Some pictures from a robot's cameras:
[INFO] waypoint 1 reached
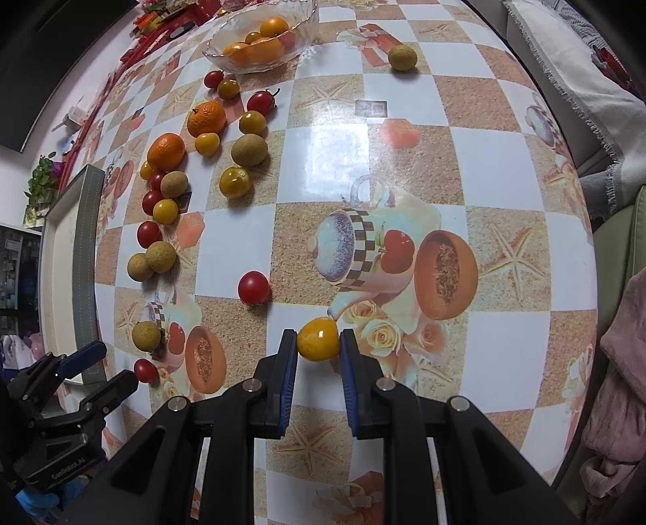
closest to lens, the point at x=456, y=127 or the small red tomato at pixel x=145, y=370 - the point at x=456, y=127
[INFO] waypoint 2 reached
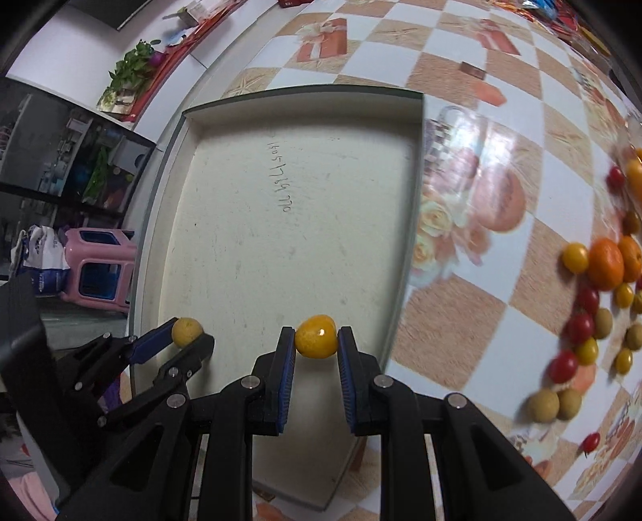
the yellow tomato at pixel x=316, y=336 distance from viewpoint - 4.3 inches
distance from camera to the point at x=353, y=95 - 5.4 inches
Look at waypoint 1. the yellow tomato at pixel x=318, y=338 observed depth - 4.2 inches
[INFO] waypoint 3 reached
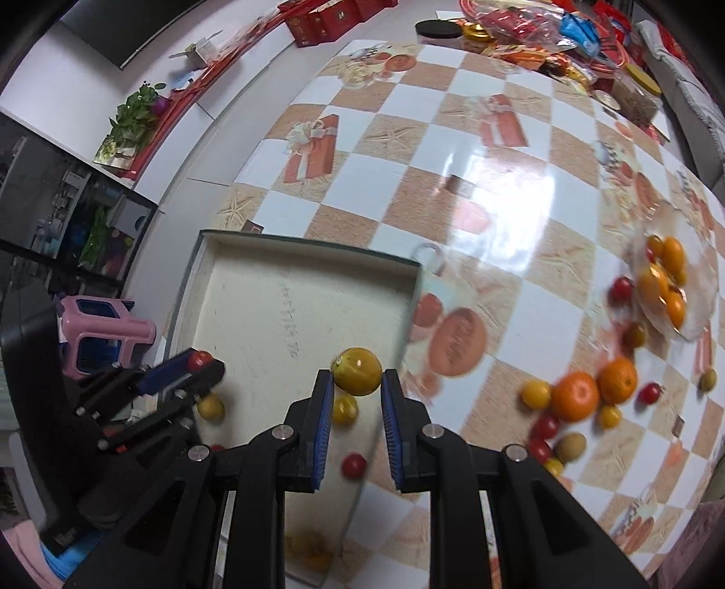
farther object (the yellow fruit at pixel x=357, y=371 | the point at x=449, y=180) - the point at x=449, y=180
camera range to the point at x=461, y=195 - 8.5 inches
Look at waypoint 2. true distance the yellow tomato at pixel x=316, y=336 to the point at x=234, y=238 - 4.3 inches
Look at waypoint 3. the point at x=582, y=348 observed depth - 6.6 inches
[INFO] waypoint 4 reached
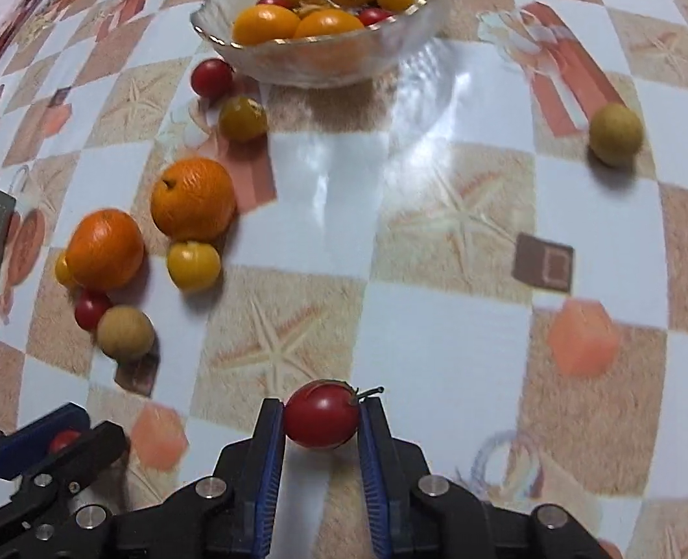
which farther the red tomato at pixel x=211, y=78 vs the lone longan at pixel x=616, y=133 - the red tomato
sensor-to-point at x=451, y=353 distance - 5.4 inches
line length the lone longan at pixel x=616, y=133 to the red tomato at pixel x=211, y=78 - 7.4 inches
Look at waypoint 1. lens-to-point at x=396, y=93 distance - 6.0 inches
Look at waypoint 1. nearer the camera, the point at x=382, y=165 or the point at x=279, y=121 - the point at x=382, y=165
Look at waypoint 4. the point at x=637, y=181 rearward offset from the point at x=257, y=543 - 2.9 inches
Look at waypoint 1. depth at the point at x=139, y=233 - 6.8 inches
